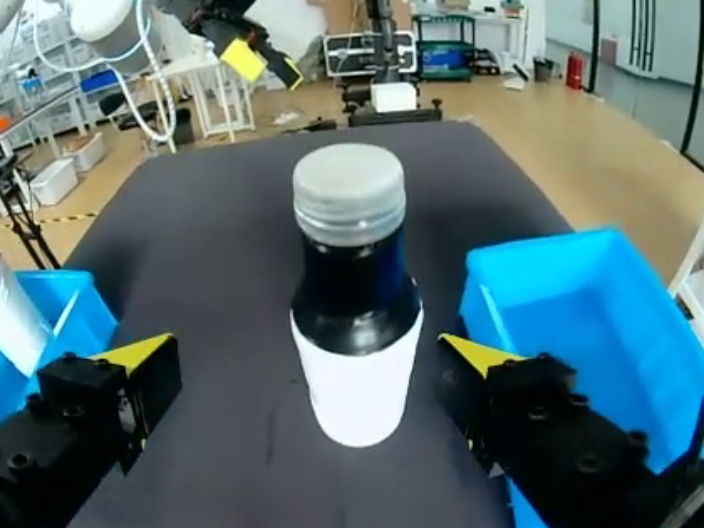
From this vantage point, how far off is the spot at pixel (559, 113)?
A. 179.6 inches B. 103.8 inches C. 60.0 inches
B
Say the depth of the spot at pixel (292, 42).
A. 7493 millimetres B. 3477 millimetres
B
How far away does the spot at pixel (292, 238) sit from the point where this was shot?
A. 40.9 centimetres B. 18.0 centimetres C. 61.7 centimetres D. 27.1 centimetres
A
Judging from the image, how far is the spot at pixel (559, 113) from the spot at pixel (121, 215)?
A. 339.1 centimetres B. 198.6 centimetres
A
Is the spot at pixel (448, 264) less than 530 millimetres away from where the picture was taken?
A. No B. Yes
B
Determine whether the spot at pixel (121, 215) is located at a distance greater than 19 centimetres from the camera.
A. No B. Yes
B
